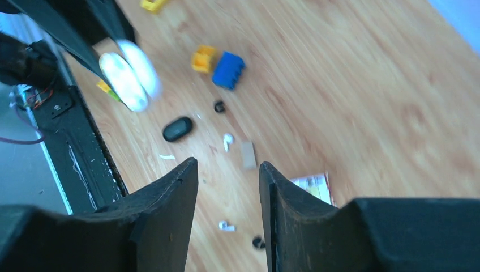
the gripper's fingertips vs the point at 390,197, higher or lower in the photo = higher
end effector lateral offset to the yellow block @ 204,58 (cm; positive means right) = -6.0
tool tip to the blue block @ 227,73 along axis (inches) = 12.3
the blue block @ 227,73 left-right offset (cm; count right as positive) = -1.5
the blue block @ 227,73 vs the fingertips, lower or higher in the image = higher
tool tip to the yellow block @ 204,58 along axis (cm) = 33.2
